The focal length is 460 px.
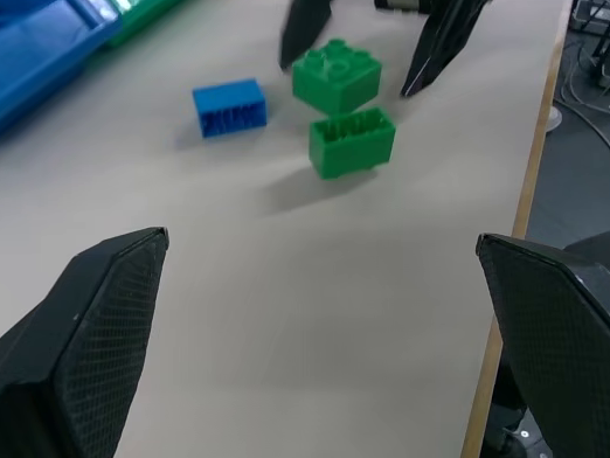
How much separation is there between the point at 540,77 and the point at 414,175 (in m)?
0.106

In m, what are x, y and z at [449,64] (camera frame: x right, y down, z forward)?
(0.079, -0.090, 0.251)

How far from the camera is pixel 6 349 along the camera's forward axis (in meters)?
0.060

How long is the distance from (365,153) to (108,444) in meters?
0.147

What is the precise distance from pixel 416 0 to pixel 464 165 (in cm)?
10.6

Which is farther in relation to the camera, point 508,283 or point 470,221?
point 470,221

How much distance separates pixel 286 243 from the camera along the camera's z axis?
177 mm

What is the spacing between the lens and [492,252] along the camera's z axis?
0.101m

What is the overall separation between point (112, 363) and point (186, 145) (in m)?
0.161

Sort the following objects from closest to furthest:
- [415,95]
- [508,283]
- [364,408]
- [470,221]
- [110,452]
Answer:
[110,452] < [508,283] < [364,408] < [470,221] < [415,95]

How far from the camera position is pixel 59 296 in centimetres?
6.7

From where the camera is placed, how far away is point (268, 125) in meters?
0.226

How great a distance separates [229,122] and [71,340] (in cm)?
17.2

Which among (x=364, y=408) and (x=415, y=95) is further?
(x=415, y=95)

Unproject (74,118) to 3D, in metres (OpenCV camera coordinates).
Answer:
(-0.118, -0.057, 0.231)

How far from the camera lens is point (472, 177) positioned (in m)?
0.199

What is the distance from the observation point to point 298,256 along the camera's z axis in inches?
6.76

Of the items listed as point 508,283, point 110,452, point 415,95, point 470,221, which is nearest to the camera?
point 110,452

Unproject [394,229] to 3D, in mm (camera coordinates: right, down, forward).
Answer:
(35, 0, 180)

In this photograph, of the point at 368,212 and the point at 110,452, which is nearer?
the point at 110,452

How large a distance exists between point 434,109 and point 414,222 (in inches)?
3.02

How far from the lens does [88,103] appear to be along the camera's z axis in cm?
23.9

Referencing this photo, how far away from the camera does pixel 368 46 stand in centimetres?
26.5
